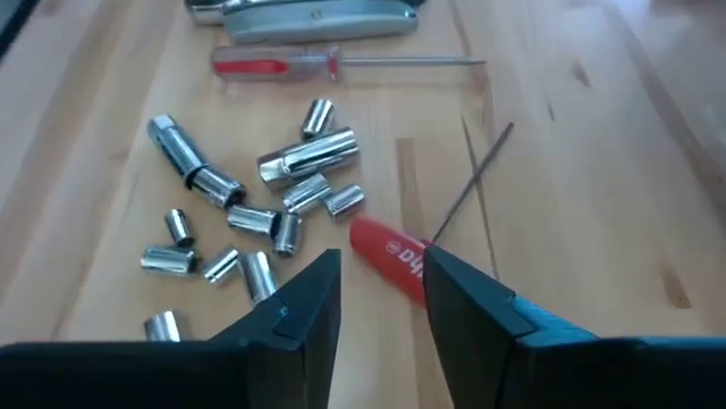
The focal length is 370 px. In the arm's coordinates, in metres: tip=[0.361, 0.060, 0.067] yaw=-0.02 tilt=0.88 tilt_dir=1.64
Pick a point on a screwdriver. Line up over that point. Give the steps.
Screwdriver: at (241, 63)
Going straight down, the gripper lands at: (399, 321)
Gap right in the image ≈ -0.100 m
Gap up in the image ≈ 0.168 m
Image right, in the arm's axes = (cos(yaw), sin(yaw)) = (cos(-0.02), sin(-0.02)) = (1.000, -0.020)
Image up, in the arm's axes = (-sin(yaw), cos(yaw)) = (0.020, 1.000)
Move = gap right × image right + gap up × image up = -0.100 × (1.000, -0.020) + 0.168 × (0.020, 1.000) = (-0.097, 0.170) m
Goal = tip + move = (0.361, 0.060) + (-0.097, 0.170) = (0.264, 0.230) m
Length of the move = √((-0.097)² + 0.170²) = 0.196 m
Lined up already (within 0.02 m)? 0.196 ≥ 0.02, so no
